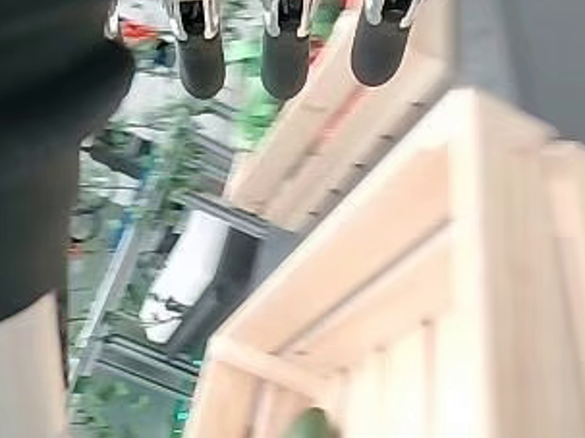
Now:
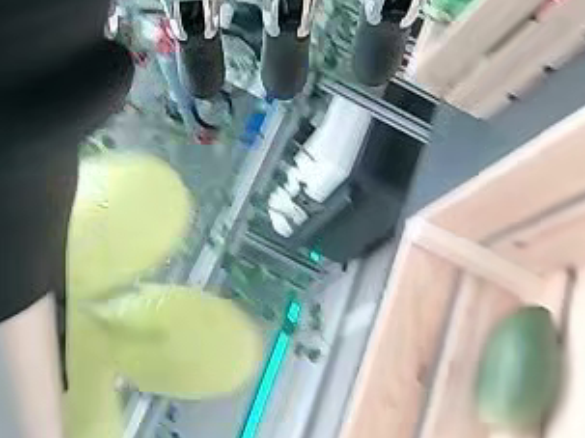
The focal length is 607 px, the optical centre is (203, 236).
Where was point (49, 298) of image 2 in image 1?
on the gripper
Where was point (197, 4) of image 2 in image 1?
on the gripper
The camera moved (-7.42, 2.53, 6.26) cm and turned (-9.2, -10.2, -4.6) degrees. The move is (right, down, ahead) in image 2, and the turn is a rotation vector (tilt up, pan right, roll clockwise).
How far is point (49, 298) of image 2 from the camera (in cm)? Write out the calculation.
Match in image 1: it moves with the camera, so can't triangulate
Depth: about 7.2 cm
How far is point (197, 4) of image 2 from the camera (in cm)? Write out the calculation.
Match in image 1: it moves with the camera, so can't triangulate
Depth: about 17.5 cm
